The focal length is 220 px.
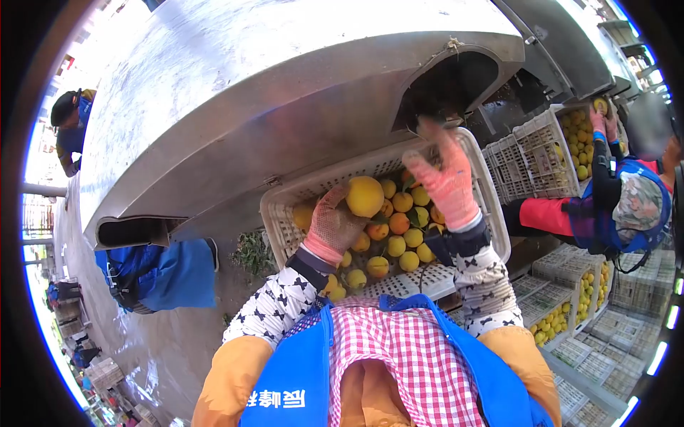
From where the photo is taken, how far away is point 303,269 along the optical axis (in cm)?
32.6

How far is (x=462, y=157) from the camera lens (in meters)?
0.26

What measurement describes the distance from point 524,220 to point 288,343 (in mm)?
982

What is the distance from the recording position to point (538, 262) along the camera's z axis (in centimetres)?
124.3

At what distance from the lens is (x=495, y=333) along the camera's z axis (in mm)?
219

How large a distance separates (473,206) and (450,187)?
56 millimetres

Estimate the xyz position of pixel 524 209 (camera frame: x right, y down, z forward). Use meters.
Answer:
(0.729, -0.032, 0.749)

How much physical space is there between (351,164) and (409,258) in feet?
1.16

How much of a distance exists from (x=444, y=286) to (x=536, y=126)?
72.2cm

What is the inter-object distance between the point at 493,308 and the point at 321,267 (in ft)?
0.94

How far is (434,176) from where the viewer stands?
0.890 ft

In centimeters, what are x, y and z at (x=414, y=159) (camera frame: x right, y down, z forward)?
(7.3, -7.4, 27.0)

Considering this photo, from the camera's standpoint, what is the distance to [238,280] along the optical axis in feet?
4.66

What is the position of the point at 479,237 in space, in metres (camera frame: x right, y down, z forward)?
(0.174, 0.030, 0.276)

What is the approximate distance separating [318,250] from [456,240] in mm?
208

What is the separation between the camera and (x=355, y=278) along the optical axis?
2.122ft

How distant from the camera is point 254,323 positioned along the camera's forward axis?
0.916ft

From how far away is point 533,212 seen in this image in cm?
69.9
